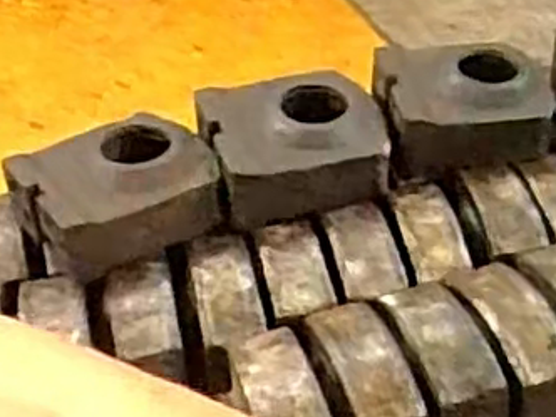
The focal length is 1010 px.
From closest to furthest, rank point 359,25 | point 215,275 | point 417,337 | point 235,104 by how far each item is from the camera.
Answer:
point 417,337 < point 215,275 < point 235,104 < point 359,25

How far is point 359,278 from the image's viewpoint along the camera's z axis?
3.306ft

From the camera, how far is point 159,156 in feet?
3.49

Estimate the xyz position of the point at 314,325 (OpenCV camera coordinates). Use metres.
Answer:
(0.034, 0.110, 0.943)

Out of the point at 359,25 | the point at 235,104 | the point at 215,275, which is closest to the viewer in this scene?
the point at 215,275

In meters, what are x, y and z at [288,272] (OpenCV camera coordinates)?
(0.011, 0.063, 1.009)

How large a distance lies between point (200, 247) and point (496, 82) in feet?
1.24

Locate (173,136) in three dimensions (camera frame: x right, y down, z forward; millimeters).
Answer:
(-111, -77, 1099)

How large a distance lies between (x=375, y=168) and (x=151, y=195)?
0.770 ft

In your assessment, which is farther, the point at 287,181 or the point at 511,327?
the point at 287,181

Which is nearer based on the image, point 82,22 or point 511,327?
point 511,327

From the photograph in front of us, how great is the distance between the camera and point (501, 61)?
1119 mm

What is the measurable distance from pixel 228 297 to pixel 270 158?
0.524 feet

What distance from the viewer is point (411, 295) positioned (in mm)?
966

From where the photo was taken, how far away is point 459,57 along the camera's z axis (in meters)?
1.14

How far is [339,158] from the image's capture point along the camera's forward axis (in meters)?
1.06

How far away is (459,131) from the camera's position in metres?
1.12

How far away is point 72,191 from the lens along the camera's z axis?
3.377 feet

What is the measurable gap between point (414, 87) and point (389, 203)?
0.456ft

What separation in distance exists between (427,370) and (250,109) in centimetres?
37.4

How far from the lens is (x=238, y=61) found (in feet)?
5.98

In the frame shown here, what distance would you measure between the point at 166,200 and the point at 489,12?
3.380ft
